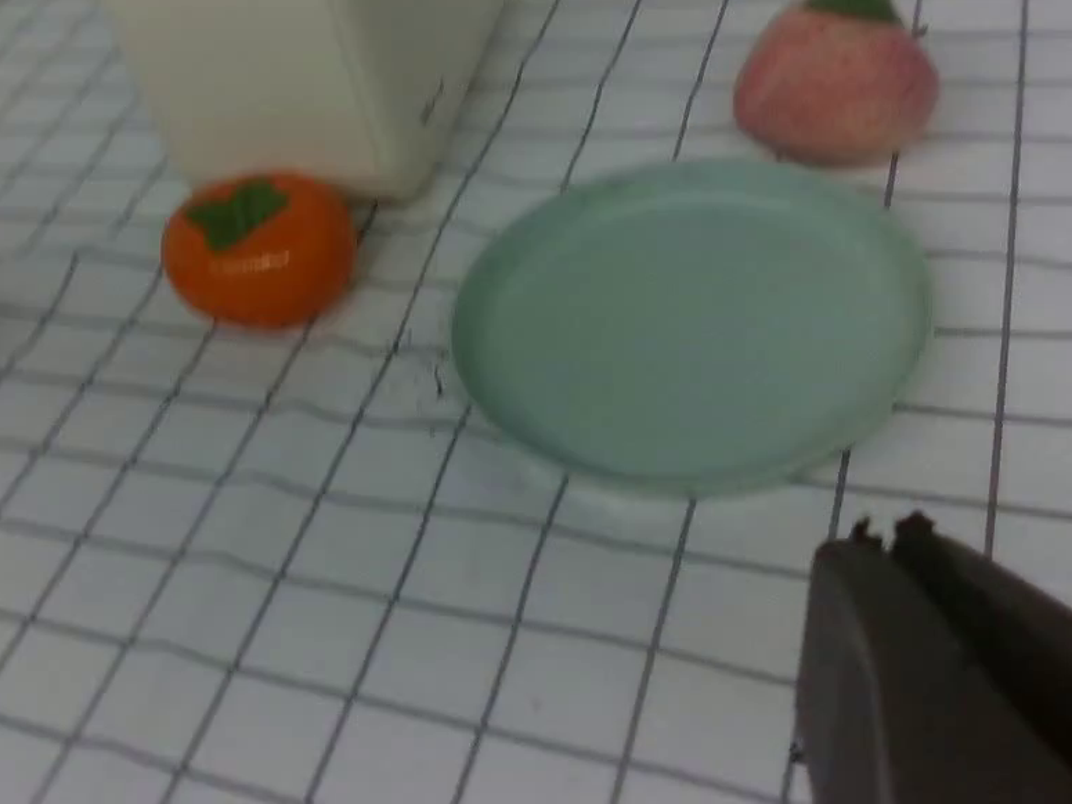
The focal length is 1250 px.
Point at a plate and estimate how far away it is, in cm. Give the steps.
Location: (692, 317)
Opposite edges: (450, 328), (930, 328)
Size in the image = 930 - 450 = 480 px
Physical size ~ 18.5 cm
Distance = focal length * physical size / size in the image = 1250 * 18.5 / 480 = 48.2 cm
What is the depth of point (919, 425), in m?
0.451
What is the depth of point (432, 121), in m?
0.600
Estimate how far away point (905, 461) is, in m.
0.442
